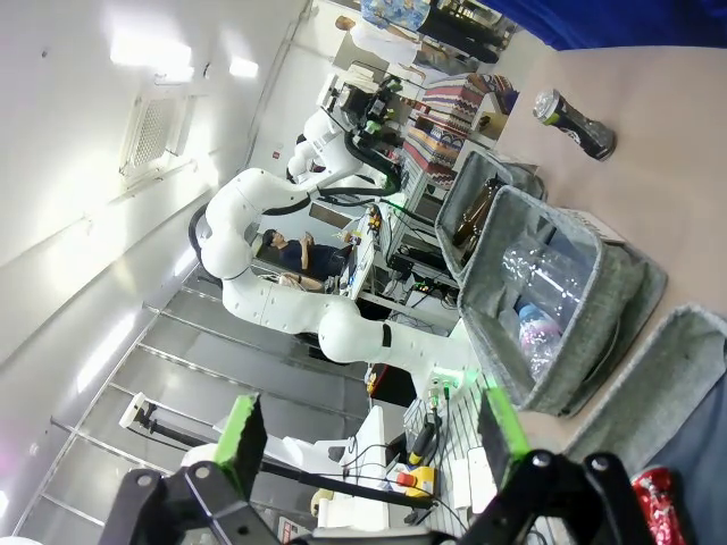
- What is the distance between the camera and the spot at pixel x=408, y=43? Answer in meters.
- 3.794 m.
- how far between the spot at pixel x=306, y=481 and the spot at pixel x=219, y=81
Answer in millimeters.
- 3757 mm.
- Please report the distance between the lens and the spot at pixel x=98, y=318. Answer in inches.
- 111.3 in.
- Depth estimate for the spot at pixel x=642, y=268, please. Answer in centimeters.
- 37.8 cm.
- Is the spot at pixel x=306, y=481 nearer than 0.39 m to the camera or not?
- No.
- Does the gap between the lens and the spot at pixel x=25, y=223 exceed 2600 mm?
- No.
